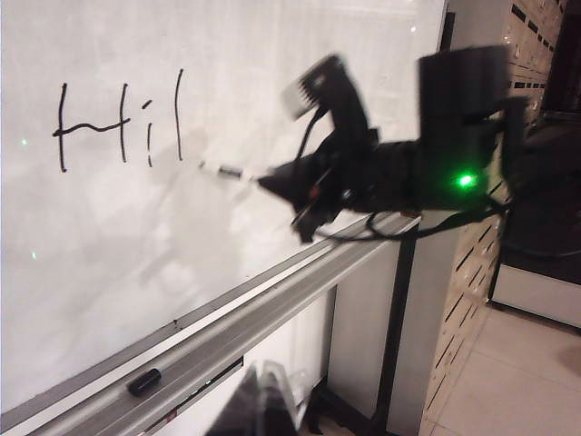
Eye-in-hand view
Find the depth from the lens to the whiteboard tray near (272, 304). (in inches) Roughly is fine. 24 in
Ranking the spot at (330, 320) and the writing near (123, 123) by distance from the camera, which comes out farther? The spot at (330, 320)
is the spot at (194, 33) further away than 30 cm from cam Yes
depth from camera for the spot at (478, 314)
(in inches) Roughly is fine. 84 in
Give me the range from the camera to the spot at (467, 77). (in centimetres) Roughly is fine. 27 cm
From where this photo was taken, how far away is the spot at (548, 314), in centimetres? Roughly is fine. 234 cm
